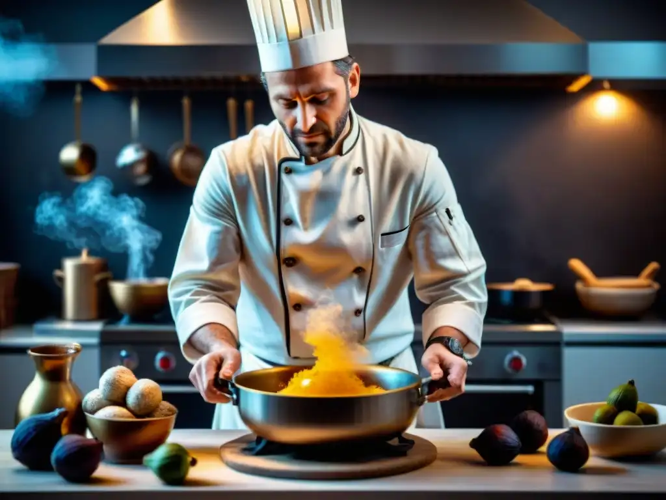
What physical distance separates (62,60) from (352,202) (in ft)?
5.40

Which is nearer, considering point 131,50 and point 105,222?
point 131,50

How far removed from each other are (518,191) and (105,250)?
5.54ft

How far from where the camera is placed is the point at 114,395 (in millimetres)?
1644

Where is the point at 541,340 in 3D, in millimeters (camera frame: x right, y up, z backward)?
(706, -307, -3203)

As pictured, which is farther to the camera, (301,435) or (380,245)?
(380,245)

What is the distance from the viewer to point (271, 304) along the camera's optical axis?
7.32 feet

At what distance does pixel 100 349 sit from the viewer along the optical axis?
3.23 m

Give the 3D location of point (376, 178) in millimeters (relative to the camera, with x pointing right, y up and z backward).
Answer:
(102, 165, -2197)

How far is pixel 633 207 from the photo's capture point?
12.5 ft

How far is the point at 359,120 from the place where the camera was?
2309 millimetres

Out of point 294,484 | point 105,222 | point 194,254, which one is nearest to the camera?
point 294,484

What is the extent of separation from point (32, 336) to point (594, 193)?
87.9 inches

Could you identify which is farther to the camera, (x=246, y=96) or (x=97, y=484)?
(x=246, y=96)

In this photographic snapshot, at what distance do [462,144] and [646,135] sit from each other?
74 centimetres

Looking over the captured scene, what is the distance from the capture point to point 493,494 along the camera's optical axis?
1426mm

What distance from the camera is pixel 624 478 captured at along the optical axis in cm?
151

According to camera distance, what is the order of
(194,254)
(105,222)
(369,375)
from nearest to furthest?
(369,375), (194,254), (105,222)

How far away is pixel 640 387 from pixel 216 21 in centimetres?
193

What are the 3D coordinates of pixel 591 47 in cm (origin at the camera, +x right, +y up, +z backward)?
(89, 69, -324)

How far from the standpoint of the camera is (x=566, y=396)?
322 cm

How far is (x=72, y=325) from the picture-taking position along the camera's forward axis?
3344mm

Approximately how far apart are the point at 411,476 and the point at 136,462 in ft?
1.56
